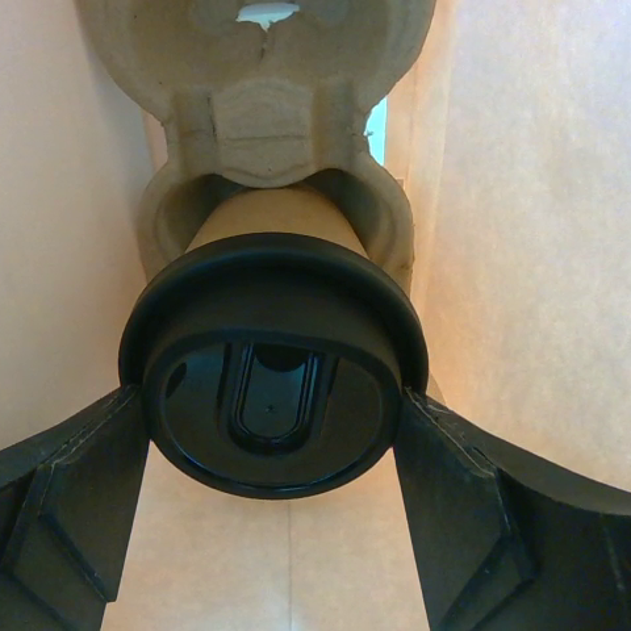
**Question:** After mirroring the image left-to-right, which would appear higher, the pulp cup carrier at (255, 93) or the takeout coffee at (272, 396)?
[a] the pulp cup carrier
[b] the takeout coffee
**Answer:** [a]

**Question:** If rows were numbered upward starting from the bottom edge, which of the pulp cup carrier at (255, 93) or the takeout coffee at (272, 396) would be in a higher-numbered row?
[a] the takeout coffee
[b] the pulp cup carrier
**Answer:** [b]

